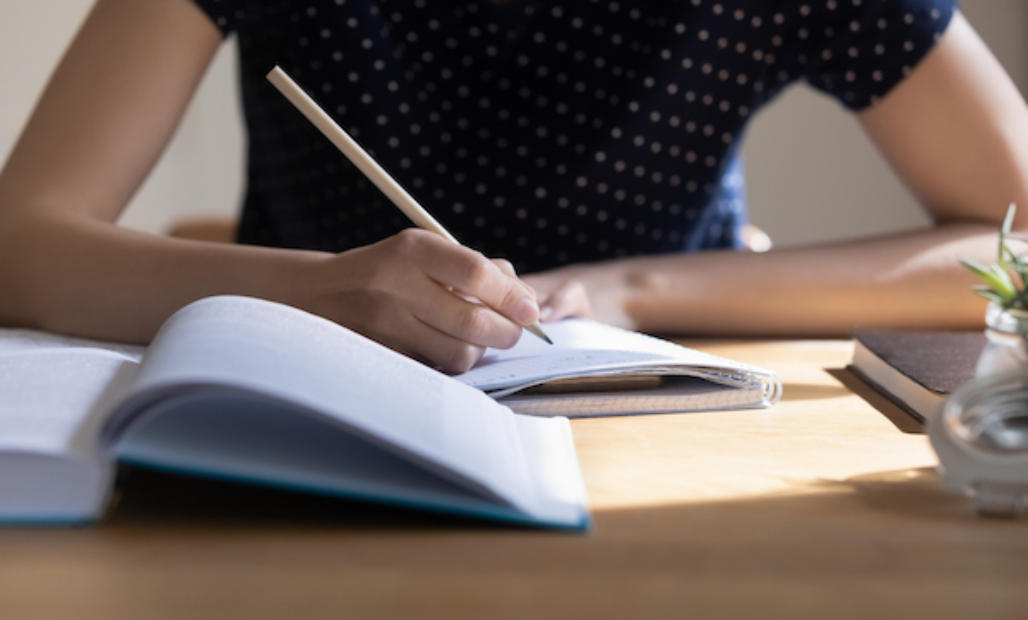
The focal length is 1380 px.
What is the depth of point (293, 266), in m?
0.67
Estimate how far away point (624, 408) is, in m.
0.59
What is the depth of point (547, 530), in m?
0.45
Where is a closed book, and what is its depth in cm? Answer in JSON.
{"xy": [915, 365], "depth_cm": 61.9}
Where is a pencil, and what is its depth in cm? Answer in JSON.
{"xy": [367, 165], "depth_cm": 64.8}
